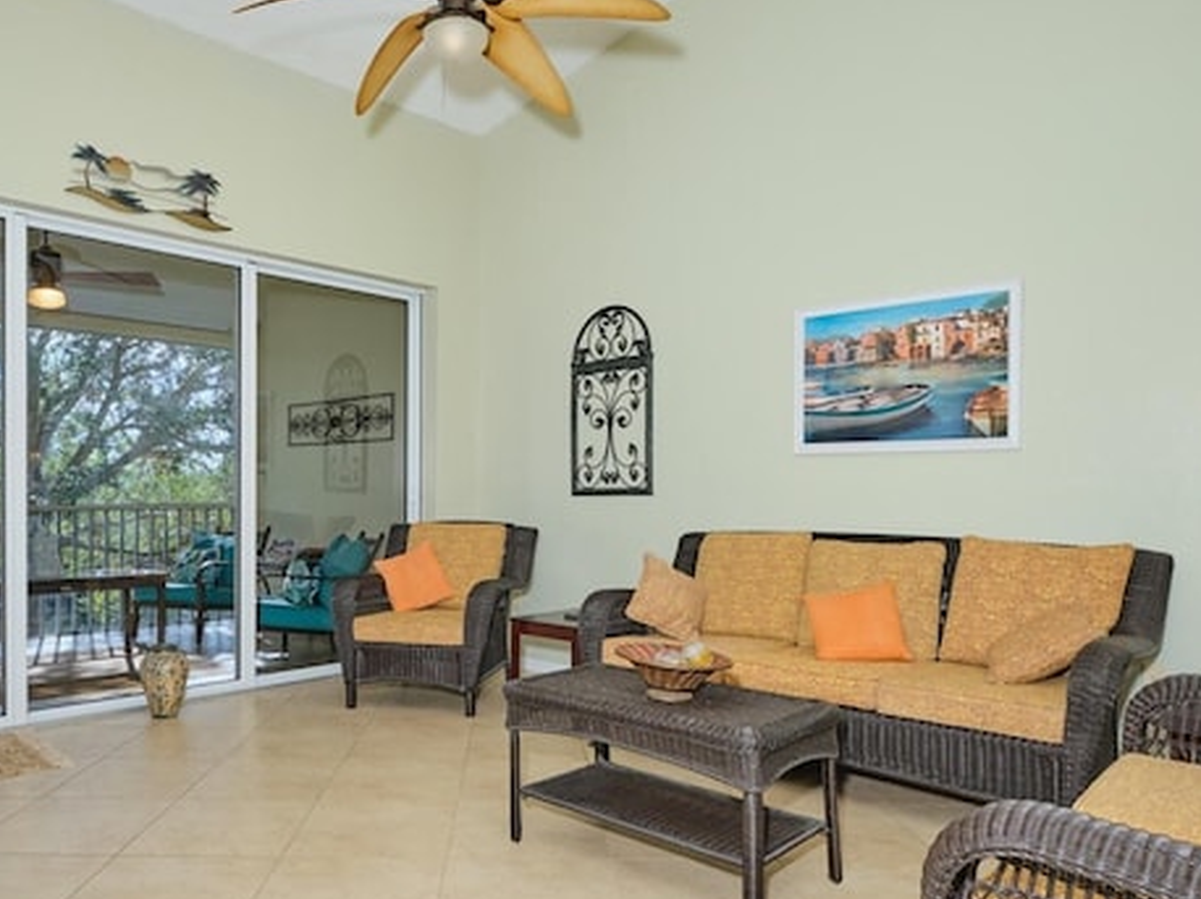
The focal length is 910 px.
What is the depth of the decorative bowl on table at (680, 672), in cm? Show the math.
Opposite edges: (620, 658), (728, 659)
Actual size ≈ 30.1 cm
Apparent size = sqrt((728 - 620)^2 + (659 - 658)^2) = 108 px
Depth = focal length * actual size / apparent size = 910 * 30.1 / 108 = 253.6 cm
